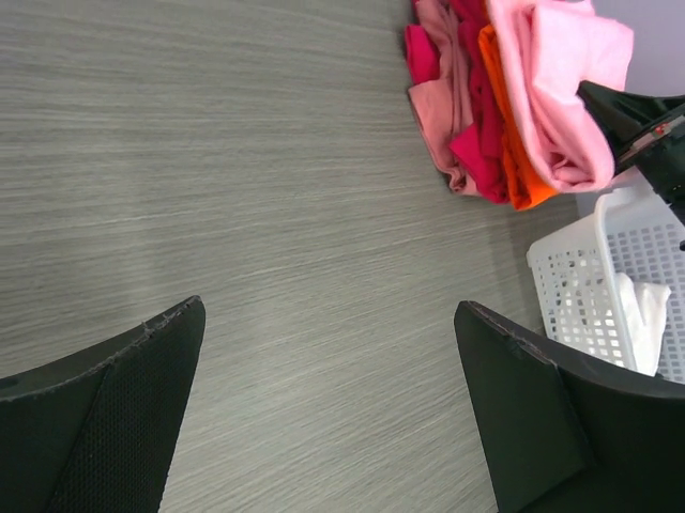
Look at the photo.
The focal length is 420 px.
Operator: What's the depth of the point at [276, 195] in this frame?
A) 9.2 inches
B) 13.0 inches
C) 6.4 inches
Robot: B
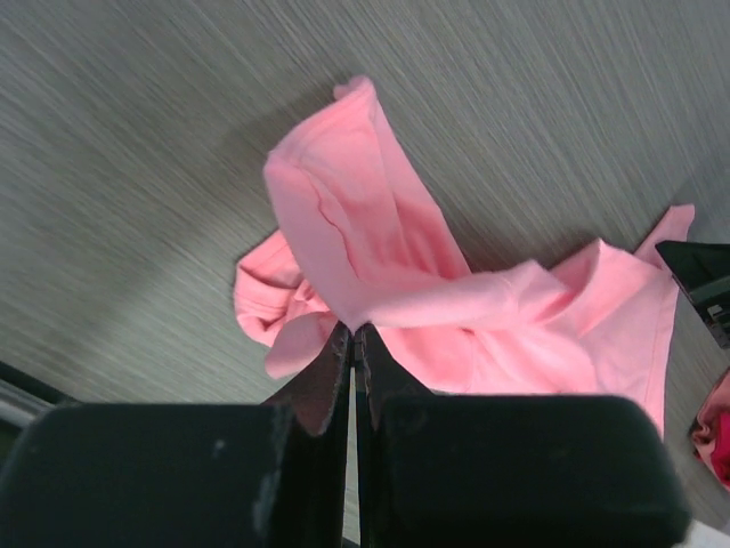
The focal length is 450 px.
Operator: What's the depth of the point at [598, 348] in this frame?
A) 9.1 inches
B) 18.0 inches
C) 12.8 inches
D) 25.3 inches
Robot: B
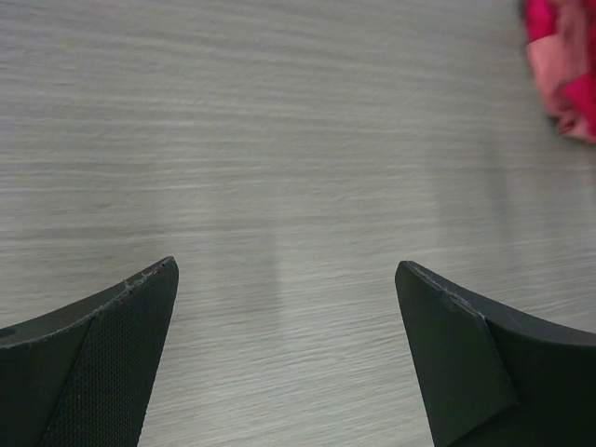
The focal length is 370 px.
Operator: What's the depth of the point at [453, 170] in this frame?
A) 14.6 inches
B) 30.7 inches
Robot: A
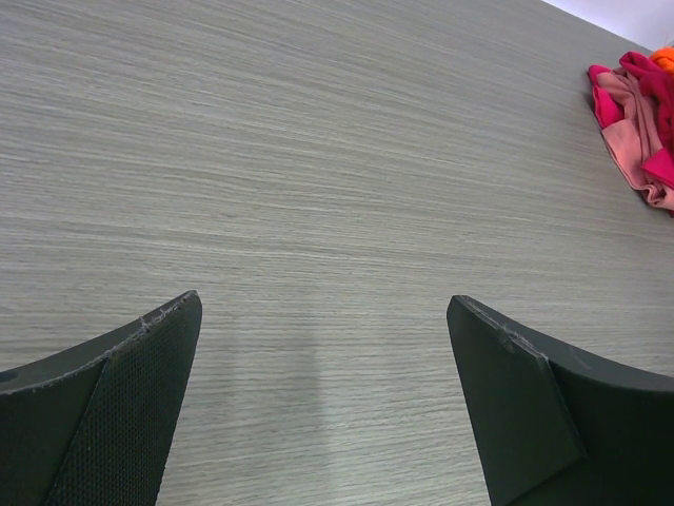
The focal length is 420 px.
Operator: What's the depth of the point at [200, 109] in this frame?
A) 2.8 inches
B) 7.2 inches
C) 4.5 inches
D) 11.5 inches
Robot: D
